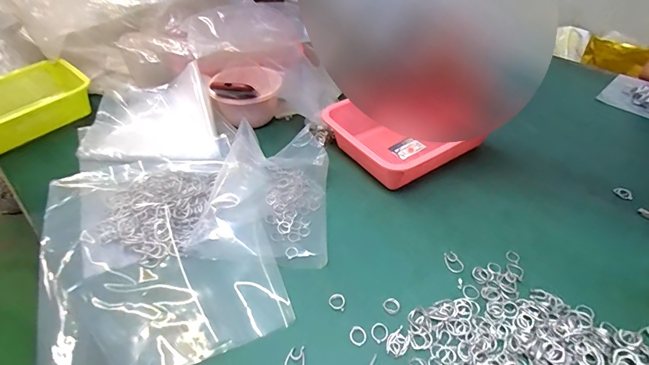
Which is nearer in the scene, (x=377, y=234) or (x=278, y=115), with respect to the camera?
(x=377, y=234)

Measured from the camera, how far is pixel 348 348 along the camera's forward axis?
17.52 inches

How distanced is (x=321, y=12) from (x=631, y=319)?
2.872 feet

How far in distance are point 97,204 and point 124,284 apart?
0.166m

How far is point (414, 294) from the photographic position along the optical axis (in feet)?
1.633

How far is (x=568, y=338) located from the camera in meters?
0.444

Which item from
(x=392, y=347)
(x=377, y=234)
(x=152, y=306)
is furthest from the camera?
(x=377, y=234)

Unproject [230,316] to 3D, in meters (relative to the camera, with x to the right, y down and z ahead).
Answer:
(-0.119, 0.171, 0.472)

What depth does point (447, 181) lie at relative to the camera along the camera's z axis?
66.2 cm

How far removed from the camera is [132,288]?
0.506m

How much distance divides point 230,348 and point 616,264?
0.542 m

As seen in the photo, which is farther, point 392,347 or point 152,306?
point 152,306

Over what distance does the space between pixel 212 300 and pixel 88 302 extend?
0.164 meters

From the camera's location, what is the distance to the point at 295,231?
1.894 ft

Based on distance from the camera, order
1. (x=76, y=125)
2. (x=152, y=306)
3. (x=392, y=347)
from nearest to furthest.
(x=392, y=347) → (x=152, y=306) → (x=76, y=125)

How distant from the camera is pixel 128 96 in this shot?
78.3cm

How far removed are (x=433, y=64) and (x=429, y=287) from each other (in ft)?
1.704

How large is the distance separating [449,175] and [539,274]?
0.724 ft

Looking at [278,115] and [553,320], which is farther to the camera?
[278,115]

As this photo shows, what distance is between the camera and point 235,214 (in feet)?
1.699

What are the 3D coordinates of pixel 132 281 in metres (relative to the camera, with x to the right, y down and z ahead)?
(-0.268, 0.138, 0.518)

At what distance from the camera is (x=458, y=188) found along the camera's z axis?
2.119ft

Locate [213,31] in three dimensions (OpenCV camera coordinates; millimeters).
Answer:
(-214, -291, 713)
